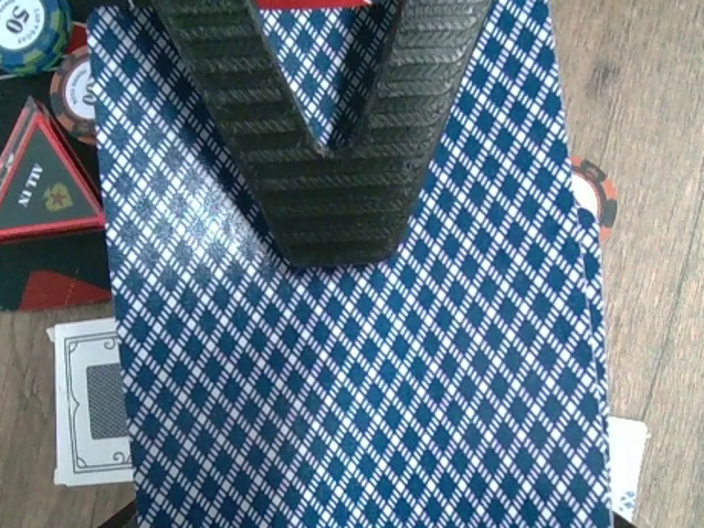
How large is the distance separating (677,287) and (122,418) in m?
0.218

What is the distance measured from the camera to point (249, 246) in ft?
0.248

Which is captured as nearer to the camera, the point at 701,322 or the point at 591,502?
the point at 591,502

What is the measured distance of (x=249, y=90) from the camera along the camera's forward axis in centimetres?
6.6

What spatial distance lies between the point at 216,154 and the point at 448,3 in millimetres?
32

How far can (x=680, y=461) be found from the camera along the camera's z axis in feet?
0.699

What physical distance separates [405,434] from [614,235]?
0.187 m

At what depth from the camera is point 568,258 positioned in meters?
0.071

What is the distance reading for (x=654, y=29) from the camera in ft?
0.780

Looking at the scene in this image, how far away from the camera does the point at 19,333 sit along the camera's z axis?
26.3 centimetres

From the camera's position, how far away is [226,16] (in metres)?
0.065

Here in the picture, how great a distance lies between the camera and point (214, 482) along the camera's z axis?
7.2cm

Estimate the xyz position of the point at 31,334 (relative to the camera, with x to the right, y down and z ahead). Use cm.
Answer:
(-14.1, 3.1, 26.2)

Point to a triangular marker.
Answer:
[38,189]

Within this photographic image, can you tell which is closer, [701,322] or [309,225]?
[309,225]

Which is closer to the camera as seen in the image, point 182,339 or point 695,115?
point 182,339

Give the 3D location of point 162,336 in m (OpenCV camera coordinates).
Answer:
(-0.024, 0.009, 0.075)
